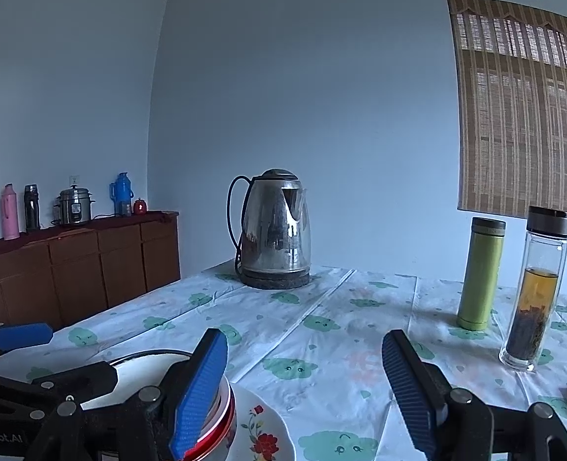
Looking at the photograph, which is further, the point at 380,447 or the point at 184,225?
the point at 184,225

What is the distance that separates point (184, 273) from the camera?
2.565 m

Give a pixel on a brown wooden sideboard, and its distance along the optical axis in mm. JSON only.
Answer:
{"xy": [68, 271], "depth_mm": 1583}

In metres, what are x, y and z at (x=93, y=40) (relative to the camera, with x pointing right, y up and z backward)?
(-1.637, 1.648, -1.815)

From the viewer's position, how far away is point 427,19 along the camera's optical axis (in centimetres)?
143.6

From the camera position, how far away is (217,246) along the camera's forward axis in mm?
2355

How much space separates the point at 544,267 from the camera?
0.898ft

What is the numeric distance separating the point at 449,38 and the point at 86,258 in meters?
2.730

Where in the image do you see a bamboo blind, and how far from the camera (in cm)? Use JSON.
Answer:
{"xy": [530, 113], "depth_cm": 127.3}

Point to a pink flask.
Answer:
(9, 219)

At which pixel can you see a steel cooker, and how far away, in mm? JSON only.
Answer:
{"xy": [75, 207], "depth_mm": 1678}

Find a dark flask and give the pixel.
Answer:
(32, 207)

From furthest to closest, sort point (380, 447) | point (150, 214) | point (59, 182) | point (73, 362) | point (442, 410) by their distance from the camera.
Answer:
point (150, 214) → point (59, 182) → point (73, 362) → point (380, 447) → point (442, 410)

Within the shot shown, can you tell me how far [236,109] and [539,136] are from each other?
6.813 feet

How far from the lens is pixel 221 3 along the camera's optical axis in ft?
6.845

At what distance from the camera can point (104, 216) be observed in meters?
2.252

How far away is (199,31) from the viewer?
221.7 centimetres

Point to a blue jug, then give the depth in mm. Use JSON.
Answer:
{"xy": [121, 195], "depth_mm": 2292}

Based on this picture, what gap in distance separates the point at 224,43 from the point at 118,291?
210.0 cm

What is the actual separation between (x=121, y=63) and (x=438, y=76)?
253.8 centimetres

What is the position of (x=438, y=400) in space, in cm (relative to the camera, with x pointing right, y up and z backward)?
(4.5, -4.9, -6.9)

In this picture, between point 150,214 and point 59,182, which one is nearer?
point 59,182

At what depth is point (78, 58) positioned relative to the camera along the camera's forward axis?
1.743 meters
